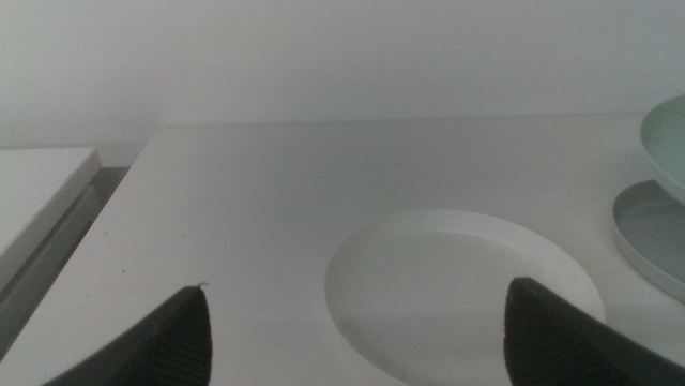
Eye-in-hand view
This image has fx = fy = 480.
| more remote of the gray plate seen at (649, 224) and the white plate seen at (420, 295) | The gray plate. |
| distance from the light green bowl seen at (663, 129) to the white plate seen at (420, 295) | 0.254 metres. |
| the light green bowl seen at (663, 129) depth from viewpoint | 0.409 metres. |
